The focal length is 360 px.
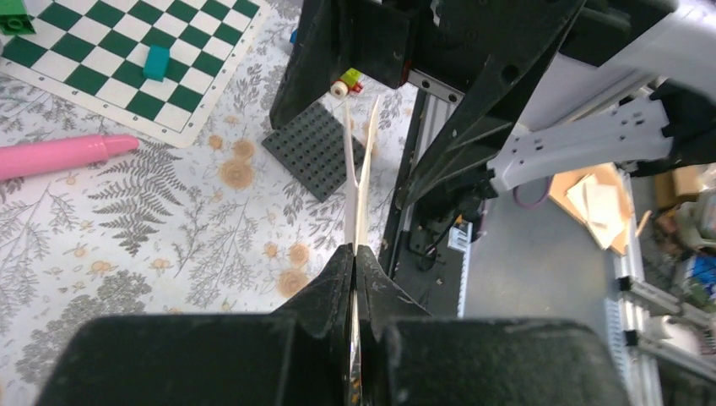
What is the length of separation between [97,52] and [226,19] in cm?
20.0

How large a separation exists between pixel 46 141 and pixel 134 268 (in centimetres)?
17.1

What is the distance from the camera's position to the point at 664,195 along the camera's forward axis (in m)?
2.496

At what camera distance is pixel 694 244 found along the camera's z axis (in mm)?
2250

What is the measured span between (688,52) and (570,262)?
0.513 meters

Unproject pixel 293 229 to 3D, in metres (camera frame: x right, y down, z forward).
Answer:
(-0.093, 0.032, 0.511)

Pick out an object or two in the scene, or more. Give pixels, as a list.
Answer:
- letter (352, 216)

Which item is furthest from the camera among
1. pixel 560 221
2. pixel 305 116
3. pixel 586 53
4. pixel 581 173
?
pixel 581 173

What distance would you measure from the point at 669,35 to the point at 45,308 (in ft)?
2.009

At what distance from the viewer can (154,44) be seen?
0.528 meters

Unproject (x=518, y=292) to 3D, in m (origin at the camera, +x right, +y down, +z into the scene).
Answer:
(0.279, 0.149, 0.634)

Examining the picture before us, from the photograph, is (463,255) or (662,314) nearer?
(463,255)

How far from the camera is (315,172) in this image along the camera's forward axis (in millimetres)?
550

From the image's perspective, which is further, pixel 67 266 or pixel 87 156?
pixel 87 156

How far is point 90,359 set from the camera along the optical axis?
3.1 centimetres

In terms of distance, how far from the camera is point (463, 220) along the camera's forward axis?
0.642 m

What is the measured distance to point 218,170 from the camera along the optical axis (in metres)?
0.499

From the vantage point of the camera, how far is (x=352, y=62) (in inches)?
9.69
